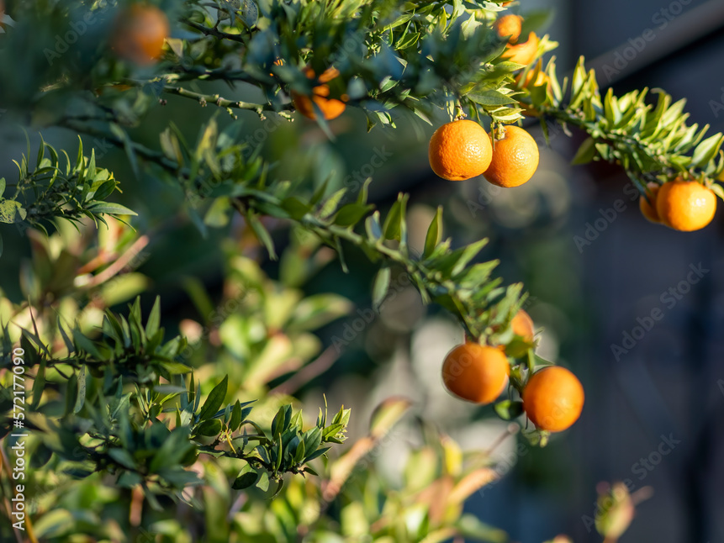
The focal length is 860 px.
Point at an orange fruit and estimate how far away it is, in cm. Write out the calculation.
Position in the image: (553, 398)
Opposite edges: (551, 430), (556, 366)
Size in the image = √((556 − 551)² + (430 − 366)²) = 64 px
Physical size ≈ 4.6 cm
Distance = focal length × physical size / size in the image = 860 × 4.6 / 64 = 61.8 cm
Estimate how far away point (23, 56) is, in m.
0.41
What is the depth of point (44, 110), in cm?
40.6
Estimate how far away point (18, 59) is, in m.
0.41
